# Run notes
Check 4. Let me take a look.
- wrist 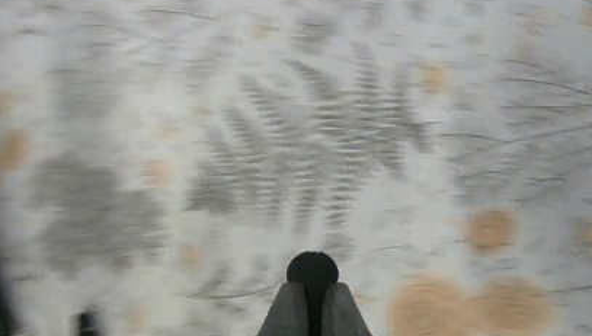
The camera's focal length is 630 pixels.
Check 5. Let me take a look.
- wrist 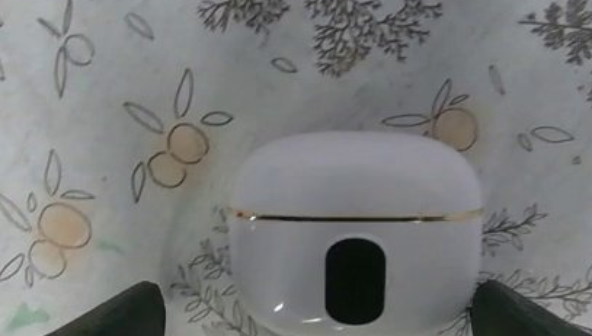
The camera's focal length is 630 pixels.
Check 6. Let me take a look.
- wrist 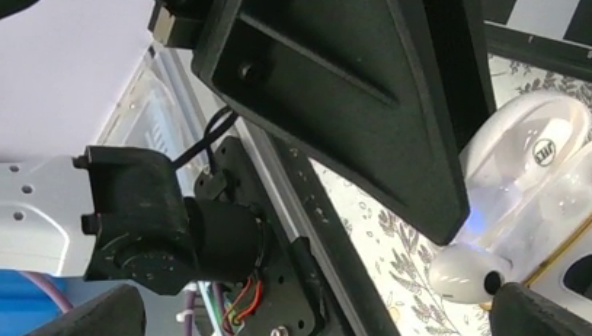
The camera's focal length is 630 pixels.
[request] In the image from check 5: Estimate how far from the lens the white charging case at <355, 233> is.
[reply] 12.3cm
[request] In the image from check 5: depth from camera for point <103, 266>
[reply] 15.4cm
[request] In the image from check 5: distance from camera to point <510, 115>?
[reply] 14.1cm
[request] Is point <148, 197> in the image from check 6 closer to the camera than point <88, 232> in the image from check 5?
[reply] no
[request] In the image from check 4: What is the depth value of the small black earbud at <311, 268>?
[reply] 14.5cm
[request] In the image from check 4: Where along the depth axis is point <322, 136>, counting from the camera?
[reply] 34.8cm
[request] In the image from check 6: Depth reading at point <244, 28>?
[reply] 17.3cm
